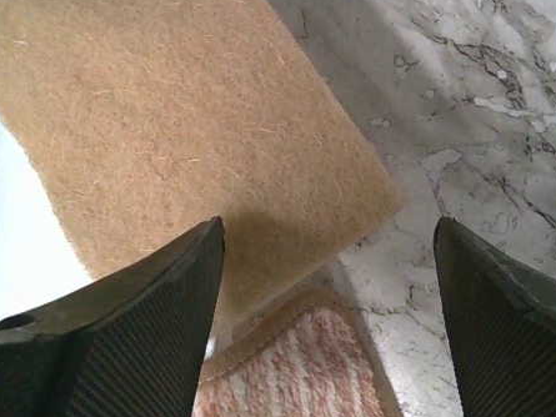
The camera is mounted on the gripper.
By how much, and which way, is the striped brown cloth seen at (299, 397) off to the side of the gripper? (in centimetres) 0.8 cm left
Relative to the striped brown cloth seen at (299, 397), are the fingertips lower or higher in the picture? higher
